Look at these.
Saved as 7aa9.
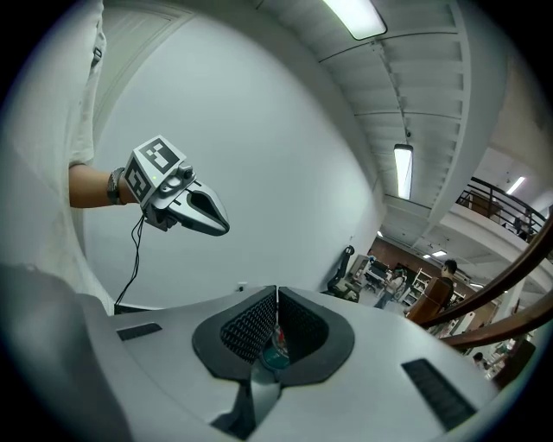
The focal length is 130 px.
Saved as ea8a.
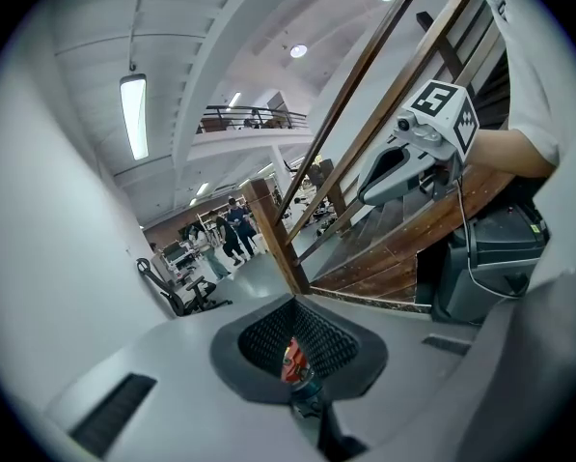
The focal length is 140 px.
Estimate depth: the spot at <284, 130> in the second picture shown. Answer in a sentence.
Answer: Looking through the camera, the spot at <284, 130> in the second picture shown is about 398 cm away.
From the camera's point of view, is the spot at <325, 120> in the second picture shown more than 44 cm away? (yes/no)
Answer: yes
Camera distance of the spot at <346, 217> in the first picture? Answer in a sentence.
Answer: The distance between the lens and the spot at <346, 217> in the first picture is 174 cm.
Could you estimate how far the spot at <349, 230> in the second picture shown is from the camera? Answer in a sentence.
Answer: Measured from the camera, the spot at <349, 230> in the second picture shown is 215 cm away.
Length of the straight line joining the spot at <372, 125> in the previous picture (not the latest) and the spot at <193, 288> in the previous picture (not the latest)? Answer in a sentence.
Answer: The vector from the spot at <372, 125> in the previous picture (not the latest) to the spot at <193, 288> in the previous picture (not the latest) has a length of 246 cm.
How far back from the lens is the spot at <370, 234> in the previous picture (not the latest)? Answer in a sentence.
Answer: The camera's distance to the spot at <370, 234> in the previous picture (not the latest) comes out to 279 cm.
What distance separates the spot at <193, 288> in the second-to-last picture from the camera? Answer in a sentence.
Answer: By my estimate, the spot at <193, 288> in the second-to-last picture is 86 cm from the camera.
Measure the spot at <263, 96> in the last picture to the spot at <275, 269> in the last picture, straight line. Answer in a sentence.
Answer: The straight-line distance between the spot at <263, 96> in the last picture and the spot at <275, 269> in the last picture is 642 cm.
